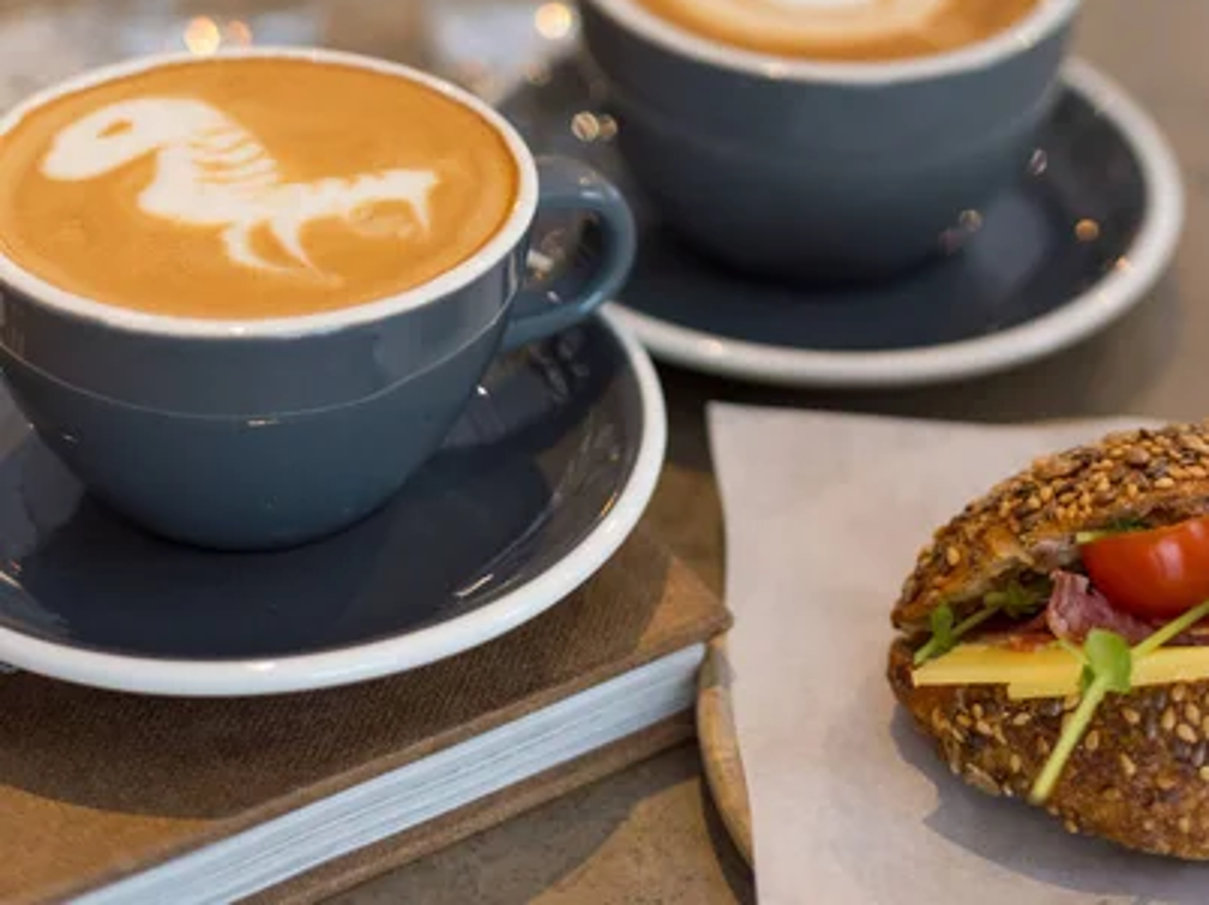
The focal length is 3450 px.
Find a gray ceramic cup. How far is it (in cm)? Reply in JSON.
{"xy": [819, 118], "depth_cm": 70.5}
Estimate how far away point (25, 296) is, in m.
0.59
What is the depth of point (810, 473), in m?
0.67
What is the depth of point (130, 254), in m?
0.61
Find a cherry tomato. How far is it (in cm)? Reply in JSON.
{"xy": [1162, 566], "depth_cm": 58.9}
